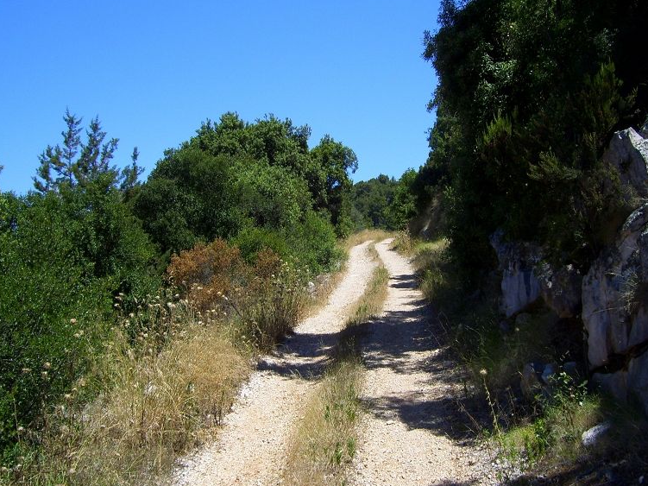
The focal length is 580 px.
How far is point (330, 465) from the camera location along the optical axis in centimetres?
580

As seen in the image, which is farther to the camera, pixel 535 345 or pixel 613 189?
pixel 535 345

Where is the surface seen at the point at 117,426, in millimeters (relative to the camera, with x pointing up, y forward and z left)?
(-1991, 6282, 2235)

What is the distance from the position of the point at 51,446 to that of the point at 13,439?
47 centimetres

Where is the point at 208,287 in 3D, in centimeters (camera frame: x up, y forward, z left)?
(-88, 1164, 232)

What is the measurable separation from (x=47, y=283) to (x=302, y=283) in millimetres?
9179

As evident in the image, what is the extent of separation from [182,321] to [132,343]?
3.29 ft

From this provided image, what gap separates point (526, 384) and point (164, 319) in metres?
5.84

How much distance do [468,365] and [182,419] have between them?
4213 mm

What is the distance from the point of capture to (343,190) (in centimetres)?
4379

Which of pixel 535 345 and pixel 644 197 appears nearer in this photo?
pixel 644 197

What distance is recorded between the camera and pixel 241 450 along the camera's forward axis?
6.81 m

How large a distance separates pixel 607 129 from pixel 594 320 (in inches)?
89.3

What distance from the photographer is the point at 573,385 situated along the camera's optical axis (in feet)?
19.6

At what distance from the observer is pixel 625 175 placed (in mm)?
6022

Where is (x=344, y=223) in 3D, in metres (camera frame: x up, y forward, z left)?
(1.51, 44.25, -1.58)

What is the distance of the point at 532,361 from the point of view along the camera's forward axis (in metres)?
7.03

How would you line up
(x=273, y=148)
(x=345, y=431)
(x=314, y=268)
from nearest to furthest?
(x=345, y=431), (x=314, y=268), (x=273, y=148)

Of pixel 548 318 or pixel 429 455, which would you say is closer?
pixel 429 455

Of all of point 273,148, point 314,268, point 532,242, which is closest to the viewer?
point 532,242

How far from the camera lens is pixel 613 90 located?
6693 millimetres

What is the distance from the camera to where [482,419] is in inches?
270

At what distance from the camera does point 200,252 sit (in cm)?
1224
